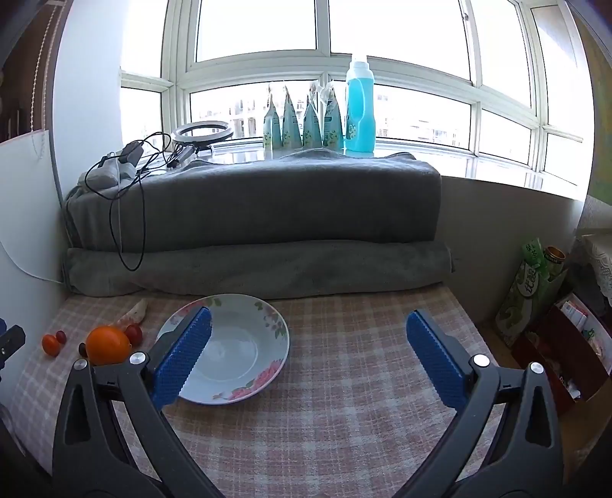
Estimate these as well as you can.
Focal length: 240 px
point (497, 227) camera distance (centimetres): 40.8
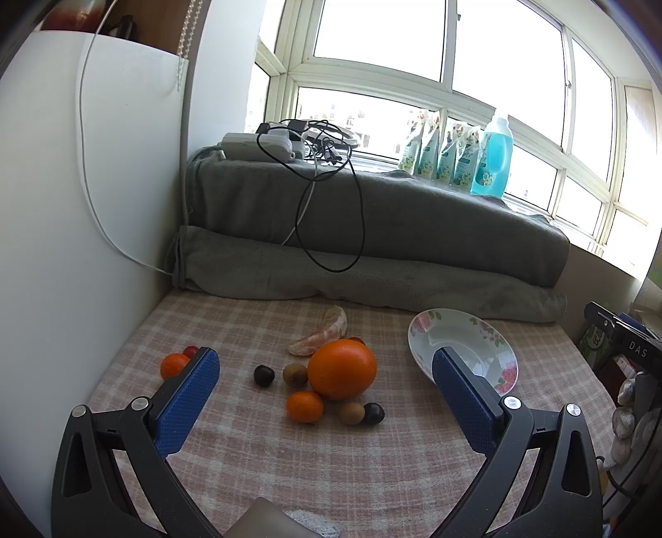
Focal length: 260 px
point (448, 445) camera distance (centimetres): 20.6
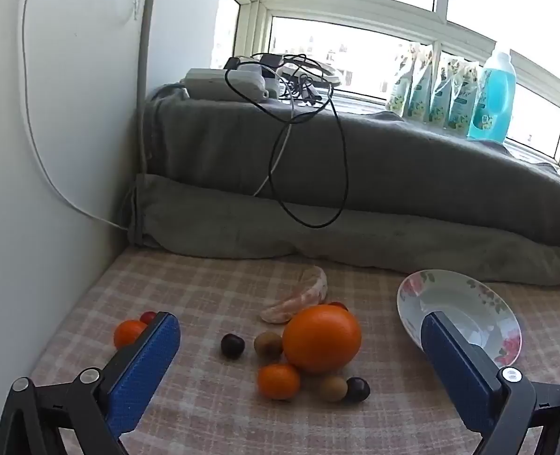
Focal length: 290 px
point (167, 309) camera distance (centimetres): 30.7
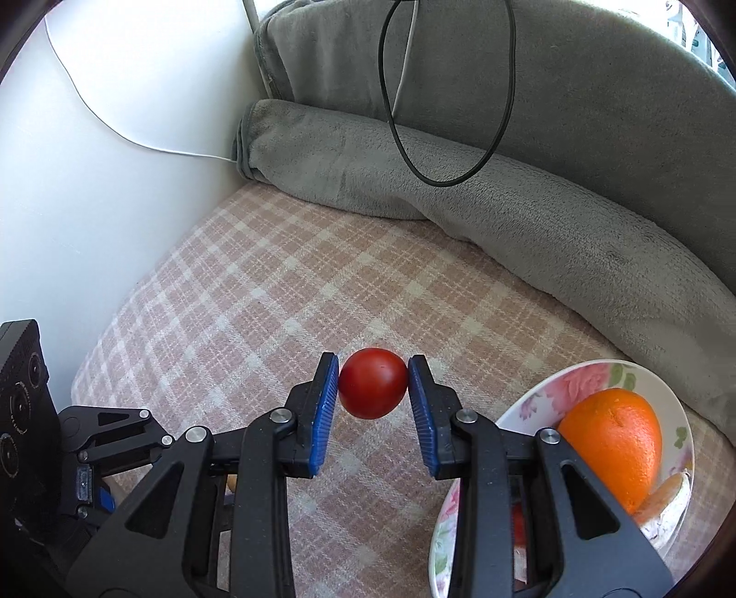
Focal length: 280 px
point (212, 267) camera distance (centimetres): 25.5
